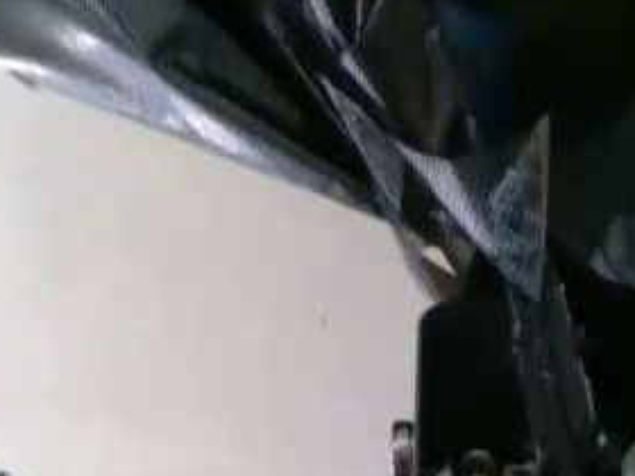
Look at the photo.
The spot at pixel (150, 332) sits 52.5 cm from the camera.
Looking through the camera, the spot at pixel (82, 261) is about 50.7 cm away.
Between the spot at pixel (243, 184) and the spot at pixel (35, 232), the greater distance from the camera belongs to the spot at pixel (35, 232).
The depth of the spot at pixel (107, 388) is 57.6 cm.
Of the spot at pixel (295, 449) and the spot at pixel (205, 180), the one farther from the camera is the spot at pixel (295, 449).
